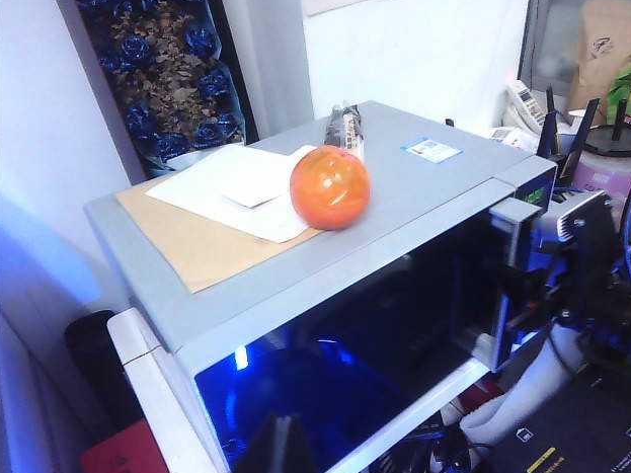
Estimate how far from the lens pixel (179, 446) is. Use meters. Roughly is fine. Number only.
0.59
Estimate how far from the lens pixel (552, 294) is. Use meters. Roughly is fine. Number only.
0.43
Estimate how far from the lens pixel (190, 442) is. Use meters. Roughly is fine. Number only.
0.59
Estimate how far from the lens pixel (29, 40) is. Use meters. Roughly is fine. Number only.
0.71
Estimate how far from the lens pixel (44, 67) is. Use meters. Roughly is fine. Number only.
0.74
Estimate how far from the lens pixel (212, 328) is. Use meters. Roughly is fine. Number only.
0.36
